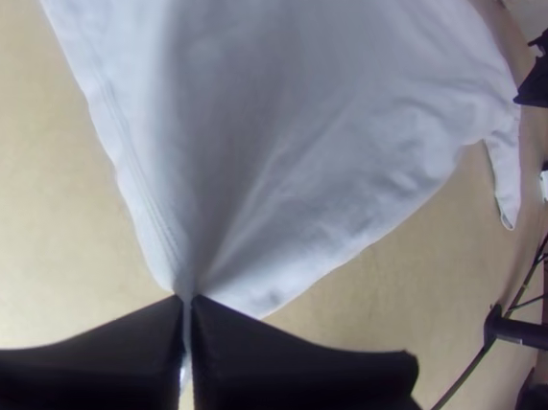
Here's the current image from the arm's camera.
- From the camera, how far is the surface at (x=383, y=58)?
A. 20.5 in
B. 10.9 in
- B. 10.9 in
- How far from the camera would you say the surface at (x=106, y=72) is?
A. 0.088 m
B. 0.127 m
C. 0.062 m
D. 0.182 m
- D. 0.182 m
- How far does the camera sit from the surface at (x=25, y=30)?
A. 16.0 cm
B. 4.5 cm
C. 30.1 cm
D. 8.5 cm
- A. 16.0 cm
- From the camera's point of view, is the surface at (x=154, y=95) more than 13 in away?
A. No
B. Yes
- A. No
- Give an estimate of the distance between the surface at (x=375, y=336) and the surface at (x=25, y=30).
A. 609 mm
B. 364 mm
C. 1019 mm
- B. 364 mm
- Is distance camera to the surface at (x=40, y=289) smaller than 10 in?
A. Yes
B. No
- A. Yes
